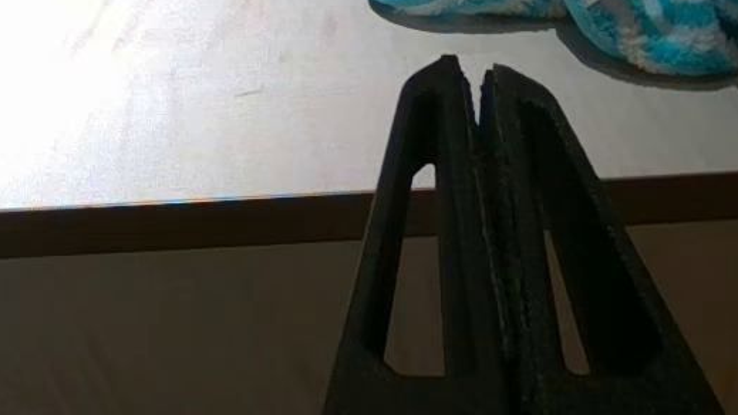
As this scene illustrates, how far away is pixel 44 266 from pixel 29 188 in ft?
0.081

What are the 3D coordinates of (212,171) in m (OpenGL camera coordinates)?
(-0.048, 0.011, -0.280)

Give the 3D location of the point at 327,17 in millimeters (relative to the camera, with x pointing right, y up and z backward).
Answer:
(-16, 72, -342)

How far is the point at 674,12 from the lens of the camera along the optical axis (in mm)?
291

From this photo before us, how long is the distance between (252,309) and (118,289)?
1.65 inches

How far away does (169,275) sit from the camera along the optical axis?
0.948 feet

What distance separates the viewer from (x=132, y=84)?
31.6 centimetres

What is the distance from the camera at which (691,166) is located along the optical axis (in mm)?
273

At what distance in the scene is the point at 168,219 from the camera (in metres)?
0.274

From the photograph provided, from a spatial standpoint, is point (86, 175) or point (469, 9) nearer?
point (86, 175)

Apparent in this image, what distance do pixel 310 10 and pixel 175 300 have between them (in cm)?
12.2

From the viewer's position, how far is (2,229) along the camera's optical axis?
0.276 meters

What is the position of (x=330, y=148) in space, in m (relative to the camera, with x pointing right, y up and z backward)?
(-0.012, 0.019, -0.285)

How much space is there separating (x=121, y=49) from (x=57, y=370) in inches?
4.50

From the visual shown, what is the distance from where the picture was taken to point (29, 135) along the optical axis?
29.7 cm

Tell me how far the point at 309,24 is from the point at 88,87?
3.22 inches

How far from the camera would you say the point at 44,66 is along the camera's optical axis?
32.7 centimetres

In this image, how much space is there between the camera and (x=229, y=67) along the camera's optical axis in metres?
0.320

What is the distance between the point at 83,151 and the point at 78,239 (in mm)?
30

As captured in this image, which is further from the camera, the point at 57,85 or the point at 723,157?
the point at 57,85
